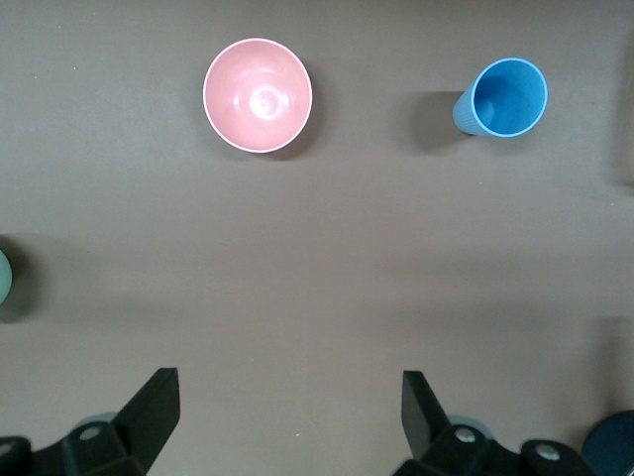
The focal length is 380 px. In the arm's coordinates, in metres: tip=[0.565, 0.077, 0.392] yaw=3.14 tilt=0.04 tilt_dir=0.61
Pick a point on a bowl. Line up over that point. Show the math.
Bowl: at (256, 89)
Where the gripper would land: (319, 242)
Gap right in the image ≈ -0.080 m
Gap up in the image ≈ 0.209 m
Image right, in the arm's axes = (cos(yaw), sin(yaw)) = (cos(3.14), sin(3.14)) = (-1.000, 0.002)
Image up, in the arm's axes = (-sin(yaw), cos(yaw)) = (-0.002, -1.000)
Move = gap right × image right + gap up × image up = -0.080 × (-1.000, 0.002) + 0.209 × (-0.002, -1.000) = (0.080, -0.209) m
New position = tip + move = (0.565, 0.077) + (0.080, -0.209) = (0.645, -0.132) m
Length of the move = √(0.080² + (-0.209)²) = 0.224 m
Lined up to begin with (within 0.02 m)? 0.224 ≥ 0.02, so no
